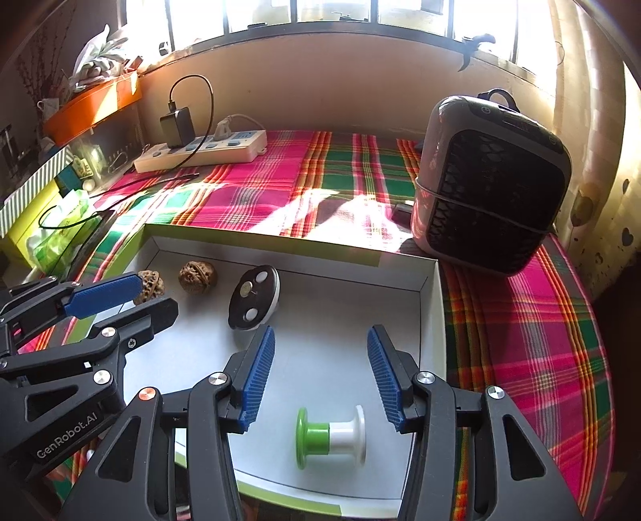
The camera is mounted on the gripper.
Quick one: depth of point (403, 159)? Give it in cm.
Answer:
32.1 cm
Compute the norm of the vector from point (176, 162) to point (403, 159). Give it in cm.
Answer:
35.5 cm
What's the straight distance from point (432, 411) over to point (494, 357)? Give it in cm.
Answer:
11.9 cm
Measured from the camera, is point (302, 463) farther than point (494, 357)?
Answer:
No
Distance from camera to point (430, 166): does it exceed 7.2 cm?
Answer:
Yes
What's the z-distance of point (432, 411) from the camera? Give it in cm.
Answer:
6.0 cm
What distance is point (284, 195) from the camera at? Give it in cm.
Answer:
25.7 cm
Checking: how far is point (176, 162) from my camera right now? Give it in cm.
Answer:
32.4 cm
